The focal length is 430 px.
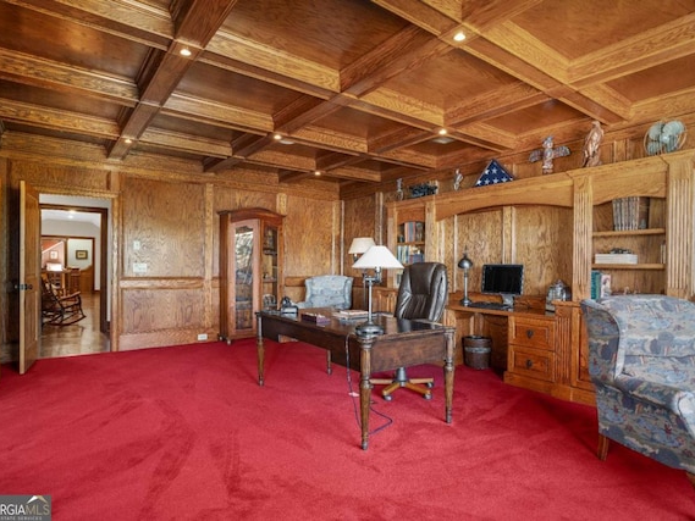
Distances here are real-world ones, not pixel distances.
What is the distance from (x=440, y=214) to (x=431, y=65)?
2271mm

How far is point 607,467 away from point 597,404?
0.35m

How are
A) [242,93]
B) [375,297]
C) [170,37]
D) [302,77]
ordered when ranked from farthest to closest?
[375,297] > [242,93] > [302,77] > [170,37]

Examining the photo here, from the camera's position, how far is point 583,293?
3.73 meters

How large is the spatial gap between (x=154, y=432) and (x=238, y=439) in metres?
0.62

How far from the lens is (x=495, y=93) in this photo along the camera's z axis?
3.60 metres

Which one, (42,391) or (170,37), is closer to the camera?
(170,37)

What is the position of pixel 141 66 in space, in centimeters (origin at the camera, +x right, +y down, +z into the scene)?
(-157, -148, 333)

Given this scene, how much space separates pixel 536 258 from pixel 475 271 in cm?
78

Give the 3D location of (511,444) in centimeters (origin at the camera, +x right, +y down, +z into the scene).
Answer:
(105, 118, 270)

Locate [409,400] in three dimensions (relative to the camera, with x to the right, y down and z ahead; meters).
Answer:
(0.52, 1.17, 3.54)

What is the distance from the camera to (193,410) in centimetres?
340

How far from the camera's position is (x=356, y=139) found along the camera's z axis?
5.02 m

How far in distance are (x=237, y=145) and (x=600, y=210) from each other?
4012 mm

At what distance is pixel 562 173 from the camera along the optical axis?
12.9ft

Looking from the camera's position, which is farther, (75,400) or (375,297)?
(375,297)

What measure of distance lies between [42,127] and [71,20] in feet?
9.25

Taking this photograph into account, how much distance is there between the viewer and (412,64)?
9.26 ft

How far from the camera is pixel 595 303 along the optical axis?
244 cm

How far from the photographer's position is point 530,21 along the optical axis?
2577mm

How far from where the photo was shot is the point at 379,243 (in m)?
6.74

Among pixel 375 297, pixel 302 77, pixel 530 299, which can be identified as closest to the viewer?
pixel 302 77

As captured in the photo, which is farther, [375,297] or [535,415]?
[375,297]
